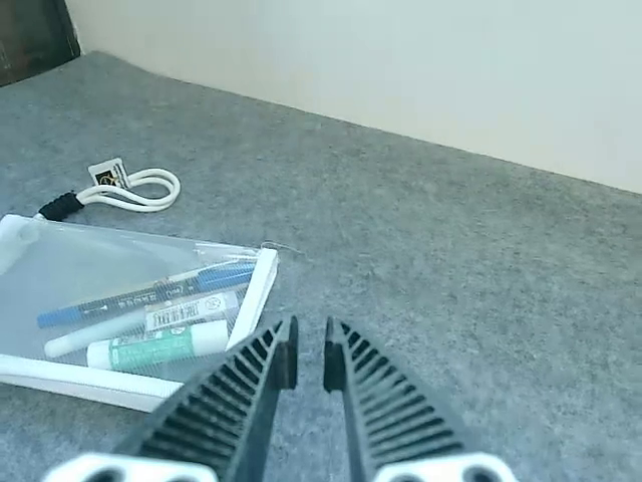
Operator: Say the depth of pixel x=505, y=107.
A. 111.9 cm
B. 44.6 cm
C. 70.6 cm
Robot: B. 44.6 cm
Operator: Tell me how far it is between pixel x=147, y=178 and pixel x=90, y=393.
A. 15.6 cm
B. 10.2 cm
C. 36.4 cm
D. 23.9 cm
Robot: D. 23.9 cm
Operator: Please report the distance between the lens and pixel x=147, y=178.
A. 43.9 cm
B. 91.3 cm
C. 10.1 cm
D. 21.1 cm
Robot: A. 43.9 cm
